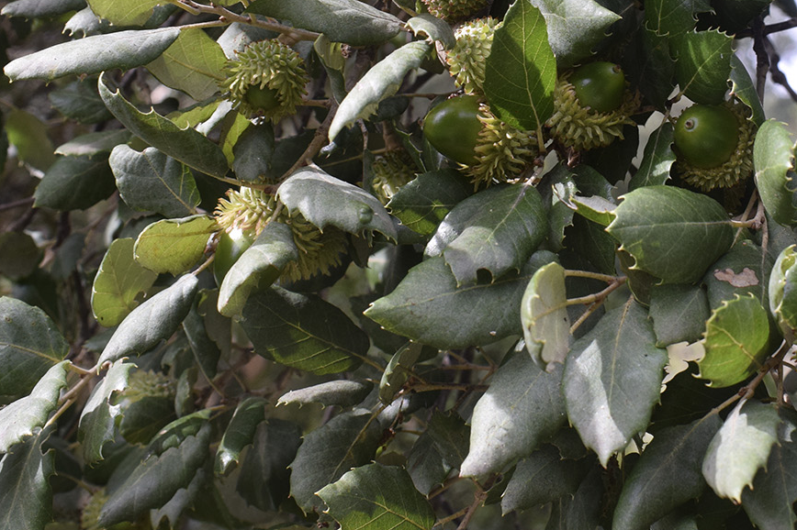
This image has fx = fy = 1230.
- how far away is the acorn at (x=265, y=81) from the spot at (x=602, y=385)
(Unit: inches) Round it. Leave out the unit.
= 4
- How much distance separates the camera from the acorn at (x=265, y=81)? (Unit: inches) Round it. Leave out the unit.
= 11
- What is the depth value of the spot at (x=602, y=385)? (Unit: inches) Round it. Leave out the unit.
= 9
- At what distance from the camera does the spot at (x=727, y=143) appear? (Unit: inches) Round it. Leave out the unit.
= 10
